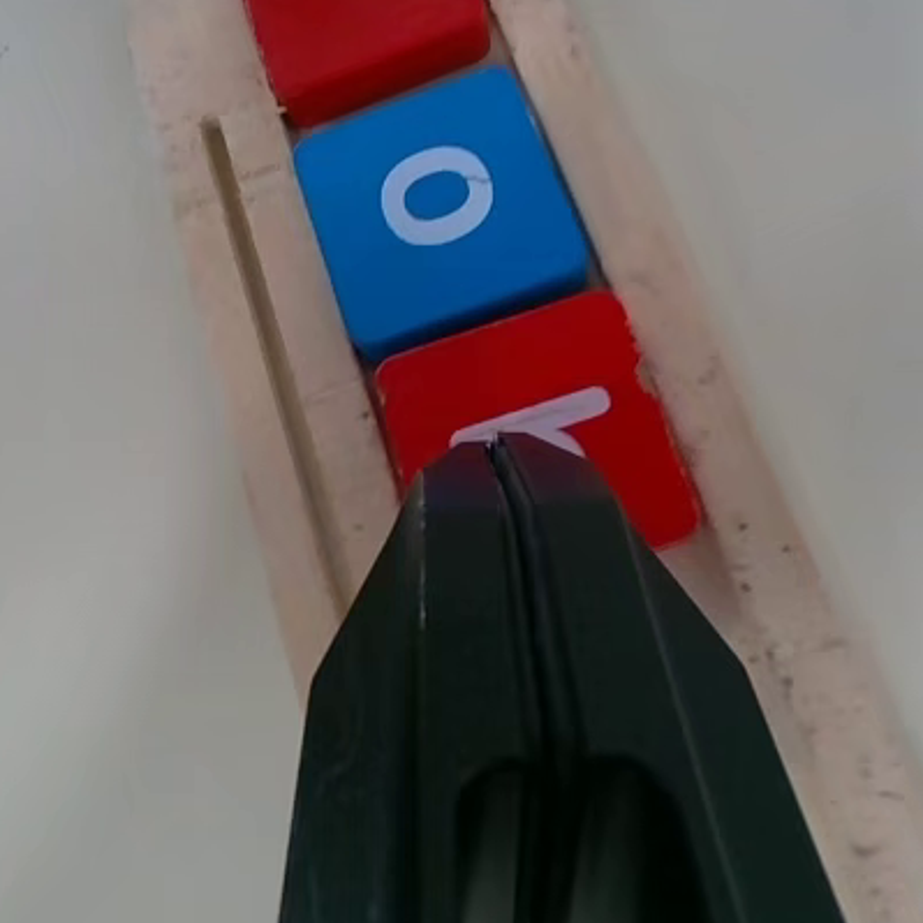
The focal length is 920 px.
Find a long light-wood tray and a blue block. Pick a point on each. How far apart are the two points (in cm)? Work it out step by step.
Long light-wood tray: pixel (318, 475), depth: about 11.7 cm
Blue block: pixel (438, 197), depth: about 12.0 cm
Gap in the image plane: about 3.9 cm
Depth gap = 12.0 - 11.7 = 0.3 cm
Straight-line distance = sqrt(gap in the image plane^2 + depth gap^2) = sqrt(3.9^2 + 0.3^2) = 3.9 cm
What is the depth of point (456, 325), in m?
0.116
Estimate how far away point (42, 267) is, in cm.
14.6
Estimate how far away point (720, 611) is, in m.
0.107
